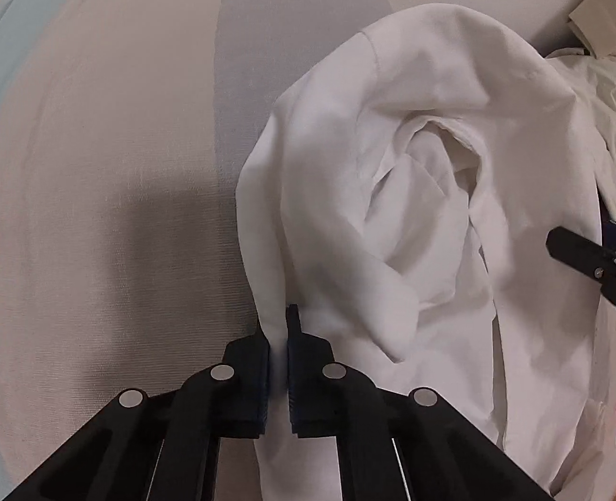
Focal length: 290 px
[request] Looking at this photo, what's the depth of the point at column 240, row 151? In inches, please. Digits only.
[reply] 5.3
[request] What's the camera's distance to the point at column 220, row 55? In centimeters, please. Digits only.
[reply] 14.3
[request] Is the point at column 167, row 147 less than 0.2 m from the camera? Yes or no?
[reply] Yes.
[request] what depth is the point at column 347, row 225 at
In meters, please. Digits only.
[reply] 0.104
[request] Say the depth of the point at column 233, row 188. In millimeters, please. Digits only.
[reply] 131
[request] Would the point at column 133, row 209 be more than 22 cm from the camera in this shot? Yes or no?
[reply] No.
